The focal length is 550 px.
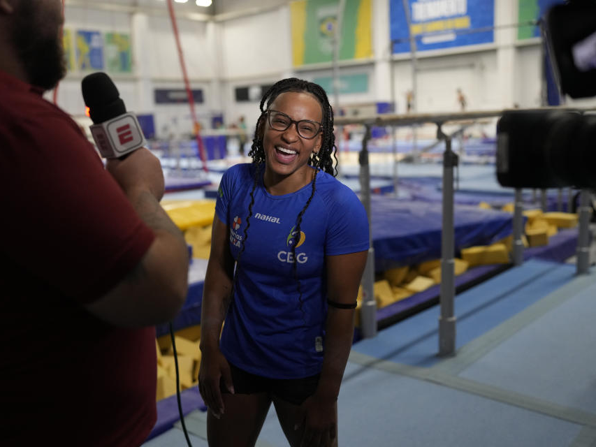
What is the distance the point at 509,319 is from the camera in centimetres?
354

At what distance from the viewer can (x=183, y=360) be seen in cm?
286

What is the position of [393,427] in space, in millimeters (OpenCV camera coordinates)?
(392, 845, 2300)

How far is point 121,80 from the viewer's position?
21.0 meters

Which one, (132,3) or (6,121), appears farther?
(132,3)

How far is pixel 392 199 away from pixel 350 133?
36.5ft

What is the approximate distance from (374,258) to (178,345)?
1347 mm

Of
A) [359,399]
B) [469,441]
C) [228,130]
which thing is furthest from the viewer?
[228,130]

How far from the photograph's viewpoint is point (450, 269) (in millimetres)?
3011

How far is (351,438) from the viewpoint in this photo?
223 centimetres

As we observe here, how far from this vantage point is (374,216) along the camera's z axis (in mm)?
4874

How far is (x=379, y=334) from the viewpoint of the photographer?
3.41 metres

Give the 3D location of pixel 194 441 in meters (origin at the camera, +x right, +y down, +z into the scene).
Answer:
(-0.41, 0.87, 2.20)

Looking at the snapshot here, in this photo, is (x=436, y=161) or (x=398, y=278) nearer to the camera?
(x=398, y=278)

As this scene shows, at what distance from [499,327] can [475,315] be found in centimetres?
30

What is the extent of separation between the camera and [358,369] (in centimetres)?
291

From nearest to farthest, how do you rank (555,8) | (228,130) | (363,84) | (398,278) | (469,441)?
1. (555,8)
2. (469,441)
3. (398,278)
4. (228,130)
5. (363,84)

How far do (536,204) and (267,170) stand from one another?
646 cm

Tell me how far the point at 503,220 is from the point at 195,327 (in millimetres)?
3063

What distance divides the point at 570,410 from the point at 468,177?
7.26 m

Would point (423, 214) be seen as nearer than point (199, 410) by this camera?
No

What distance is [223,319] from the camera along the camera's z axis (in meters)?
1.51

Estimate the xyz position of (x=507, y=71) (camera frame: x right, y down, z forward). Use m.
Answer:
(6.43, -4.67, 17.17)
